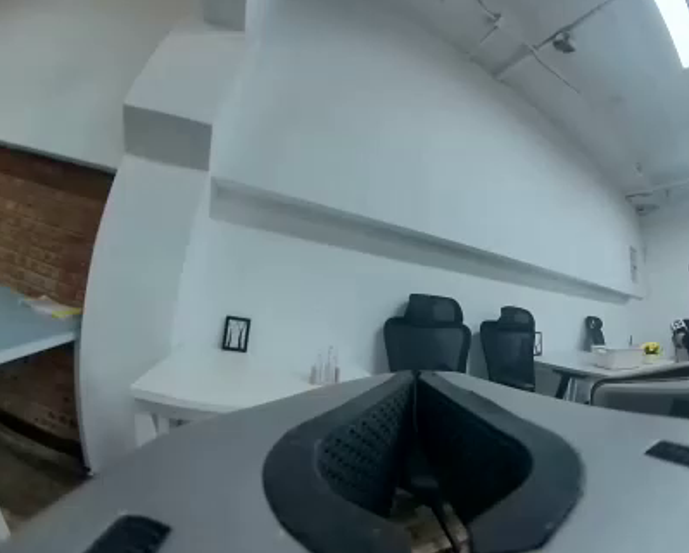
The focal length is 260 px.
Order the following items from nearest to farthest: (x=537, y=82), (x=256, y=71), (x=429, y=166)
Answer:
(x=256, y=71), (x=429, y=166), (x=537, y=82)

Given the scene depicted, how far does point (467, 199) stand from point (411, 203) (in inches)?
16.24

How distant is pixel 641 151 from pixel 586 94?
1.284 m

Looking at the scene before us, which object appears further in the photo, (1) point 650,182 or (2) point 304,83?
(1) point 650,182

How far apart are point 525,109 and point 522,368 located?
2.234 m

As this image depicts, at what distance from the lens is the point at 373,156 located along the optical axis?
4.094ft

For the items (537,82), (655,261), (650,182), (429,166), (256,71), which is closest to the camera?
(256,71)

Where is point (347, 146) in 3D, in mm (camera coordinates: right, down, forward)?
(-4, -643, 1211)

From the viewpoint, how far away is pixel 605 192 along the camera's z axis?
2127 millimetres

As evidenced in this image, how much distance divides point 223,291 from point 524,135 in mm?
2417

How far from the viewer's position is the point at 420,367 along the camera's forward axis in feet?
4.310

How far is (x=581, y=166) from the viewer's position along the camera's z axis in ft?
6.396

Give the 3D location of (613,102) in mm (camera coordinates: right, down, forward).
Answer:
(2399, -1591, 1246)

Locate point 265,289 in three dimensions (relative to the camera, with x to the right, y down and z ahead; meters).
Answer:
(-0.374, 0.063, 1.259)

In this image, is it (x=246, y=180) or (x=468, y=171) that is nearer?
(x=246, y=180)

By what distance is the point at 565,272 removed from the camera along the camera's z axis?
5.625 ft

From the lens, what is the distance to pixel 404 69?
132.4 cm

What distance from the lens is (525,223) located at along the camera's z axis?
157.2 cm

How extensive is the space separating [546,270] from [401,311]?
1.315 m

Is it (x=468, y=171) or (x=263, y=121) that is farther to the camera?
(x=468, y=171)

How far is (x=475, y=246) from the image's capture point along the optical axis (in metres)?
1.419

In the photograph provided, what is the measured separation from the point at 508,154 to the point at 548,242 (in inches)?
31.21

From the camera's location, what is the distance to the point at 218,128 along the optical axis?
937 mm
